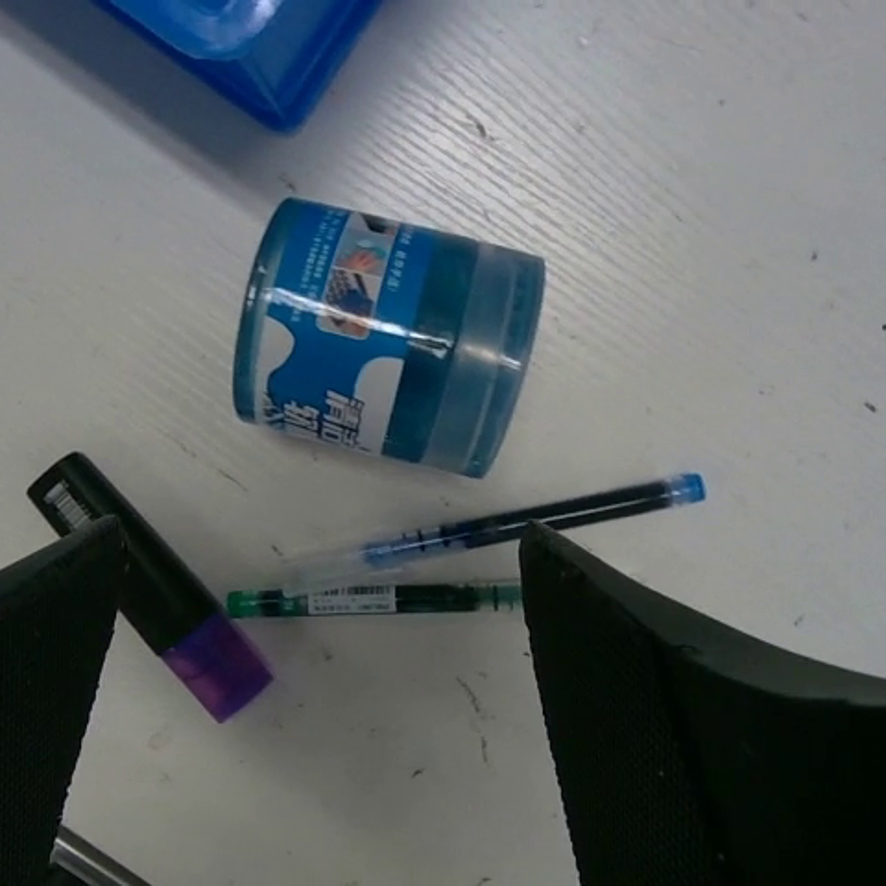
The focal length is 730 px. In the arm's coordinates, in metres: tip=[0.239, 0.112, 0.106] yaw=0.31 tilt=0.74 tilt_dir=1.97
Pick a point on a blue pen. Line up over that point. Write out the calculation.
Blue pen: pixel (316, 573)
Spot straight below the gripper: (356, 459)
Gap right in the image ≈ -0.014 m
Gap up in the image ≈ -0.041 m
Image right, in the arm's axes = (cos(yaw), sin(yaw)) = (cos(0.31), sin(0.31)) = (0.952, 0.305)
Image up, in the arm's axes = (-sin(yaw), cos(yaw)) = (-0.305, 0.952)
Move = gap right * image right + gap up * image up = -0.014 * (0.952, 0.305) + (-0.041) * (-0.305, 0.952) = (-0.001, -0.043) m
New position = tip + move = (0.239, 0.112) + (-0.001, -0.043) = (0.238, 0.069) m
Distance to move = sqrt((-0.001)^2 + (-0.043)^2) = 0.043 m
Lined up before the move (within 0.02 m)? 0.043 >= 0.02, so no
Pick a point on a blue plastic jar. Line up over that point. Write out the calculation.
Blue plastic jar: pixel (384, 340)
Spot straight below the gripper: (356, 459)
Gap right in the image ≈ 0.012 m
Gap up in the image ≈ 0.039 m
Image right, in the arm's axes = (cos(yaw), sin(yaw)) = (cos(0.31), sin(0.31)) = (0.952, 0.305)
Image up, in the arm's axes = (-sin(yaw), cos(yaw)) = (-0.305, 0.952)
Move = gap right * image right + gap up * image up = 0.012 * (0.952, 0.305) + 0.039 * (-0.305, 0.952) = (0.000, 0.041) m
New position = tip + move = (0.239, 0.112) + (0.000, 0.041) = (0.239, 0.153) m
Distance to move = sqrt(0.000^2 + 0.041^2) = 0.041 m
Lined up before the move (within 0.02 m)? 0.041 >= 0.02, so no
